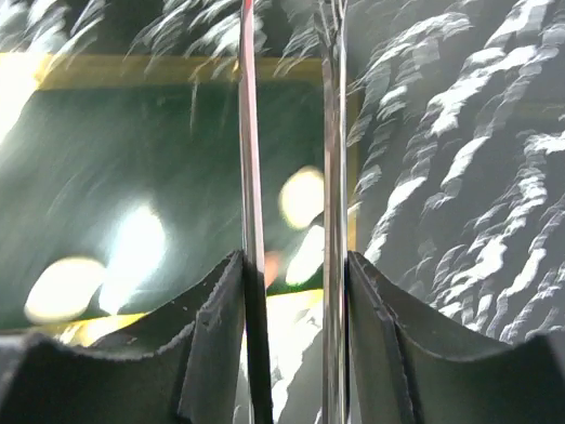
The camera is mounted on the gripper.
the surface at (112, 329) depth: 0.33 meters
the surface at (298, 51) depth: 0.32 meters
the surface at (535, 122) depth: 0.39 meters
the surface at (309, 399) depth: 0.40 meters
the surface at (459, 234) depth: 0.40 meters
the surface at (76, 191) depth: 0.30 meters
